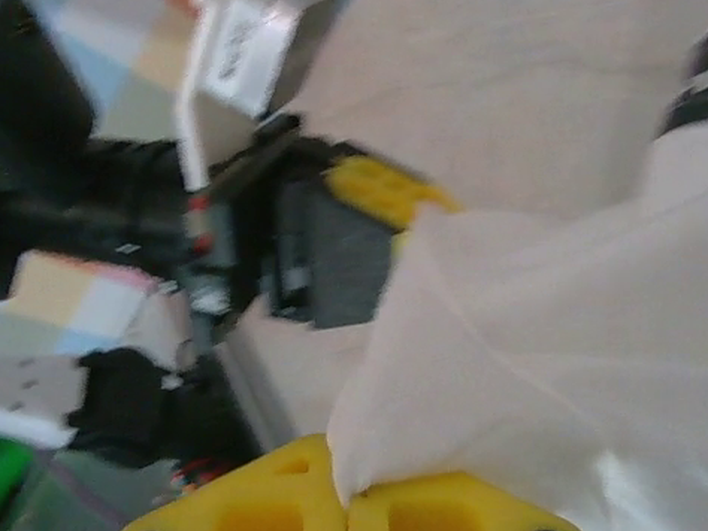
Looking at this photo, is the spot at x=250, y=364 farther from the camera than the spot at x=638, y=167? (yes/no)
Answer: yes
Given 0.88 m, is the spot at x=109, y=60 nearer the camera than that? (yes/no)
Answer: yes
how far apart the spot at x=45, y=324 and the spot at x=638, y=167
Tell me briefly.
Answer: Looks like 0.714 m.
Is it the spot at x=112, y=45 or the spot at x=73, y=149 that's closer to the camera? Tell me briefly.
Answer: Going with the spot at x=73, y=149.
